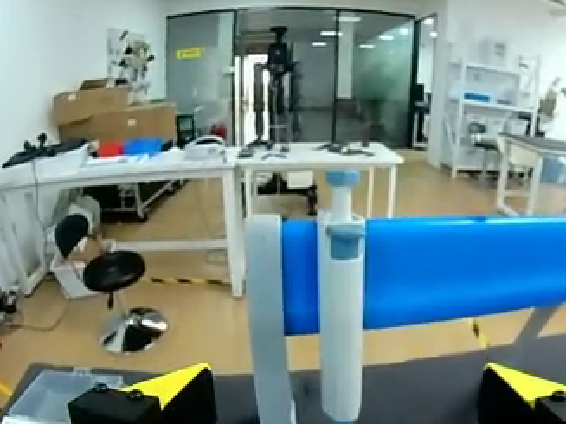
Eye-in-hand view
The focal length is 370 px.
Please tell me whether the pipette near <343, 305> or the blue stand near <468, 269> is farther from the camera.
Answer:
the blue stand
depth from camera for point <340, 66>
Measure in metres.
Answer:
about 5.389m
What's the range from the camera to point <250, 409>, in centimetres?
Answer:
about 39.1cm
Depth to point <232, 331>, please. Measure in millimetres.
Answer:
about 1714mm
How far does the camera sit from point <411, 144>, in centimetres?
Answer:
about 568.9cm
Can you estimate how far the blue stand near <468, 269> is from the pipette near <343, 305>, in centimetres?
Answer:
about 9.4cm
